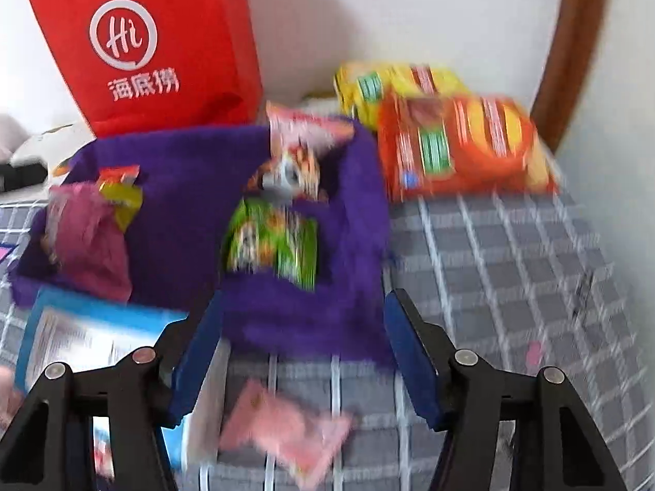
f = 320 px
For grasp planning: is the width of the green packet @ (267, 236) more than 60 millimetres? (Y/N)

N

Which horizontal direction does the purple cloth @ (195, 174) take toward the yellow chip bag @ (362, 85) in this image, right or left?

right

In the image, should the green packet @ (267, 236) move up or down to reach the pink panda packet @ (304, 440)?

down

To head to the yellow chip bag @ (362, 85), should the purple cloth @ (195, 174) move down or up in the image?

up

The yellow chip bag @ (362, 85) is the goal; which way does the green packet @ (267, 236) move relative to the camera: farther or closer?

farther

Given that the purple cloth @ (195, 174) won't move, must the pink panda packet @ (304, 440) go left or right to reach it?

left

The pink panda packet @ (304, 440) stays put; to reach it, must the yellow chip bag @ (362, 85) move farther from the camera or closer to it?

closer

